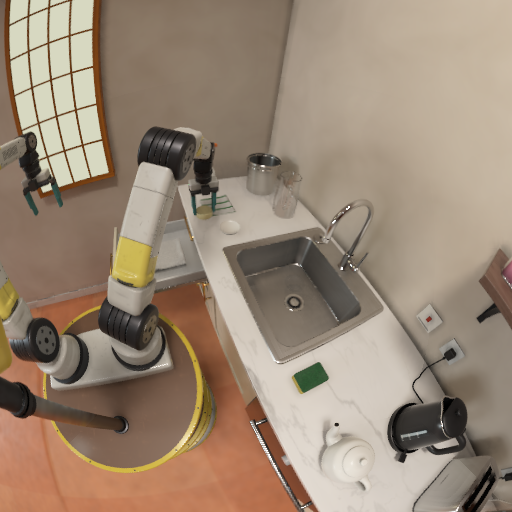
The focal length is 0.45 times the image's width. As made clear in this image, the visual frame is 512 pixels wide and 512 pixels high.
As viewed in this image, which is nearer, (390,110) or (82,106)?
(390,110)

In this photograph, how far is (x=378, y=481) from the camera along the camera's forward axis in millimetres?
366

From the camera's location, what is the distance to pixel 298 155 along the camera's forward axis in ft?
3.826

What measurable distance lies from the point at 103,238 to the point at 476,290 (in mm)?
1976

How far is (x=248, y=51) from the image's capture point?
2.907ft

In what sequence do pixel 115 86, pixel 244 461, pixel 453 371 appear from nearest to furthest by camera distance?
pixel 453 371
pixel 115 86
pixel 244 461

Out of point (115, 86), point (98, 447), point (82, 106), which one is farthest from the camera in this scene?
point (115, 86)

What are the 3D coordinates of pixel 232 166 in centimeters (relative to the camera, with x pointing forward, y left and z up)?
(142.5, 15.5, 59.1)

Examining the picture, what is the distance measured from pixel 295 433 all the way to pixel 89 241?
1.635 meters

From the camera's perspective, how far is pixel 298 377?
582mm

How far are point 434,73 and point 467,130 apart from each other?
208mm

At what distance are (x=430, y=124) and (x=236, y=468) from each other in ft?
6.184

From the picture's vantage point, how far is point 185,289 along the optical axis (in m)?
1.823

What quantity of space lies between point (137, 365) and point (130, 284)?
281mm

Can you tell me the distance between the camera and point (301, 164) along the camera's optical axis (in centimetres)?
116.6

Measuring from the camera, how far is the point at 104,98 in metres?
0.773

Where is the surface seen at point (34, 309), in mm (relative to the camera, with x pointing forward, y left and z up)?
(1378, 2072, -501)

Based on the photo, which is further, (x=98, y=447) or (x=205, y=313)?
(x=205, y=313)

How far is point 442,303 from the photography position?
587mm

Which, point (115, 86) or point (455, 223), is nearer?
point (455, 223)

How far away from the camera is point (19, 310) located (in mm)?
316

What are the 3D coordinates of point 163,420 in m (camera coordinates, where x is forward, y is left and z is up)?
(0.481, 0.256, -0.455)

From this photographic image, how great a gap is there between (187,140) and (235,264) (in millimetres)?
560
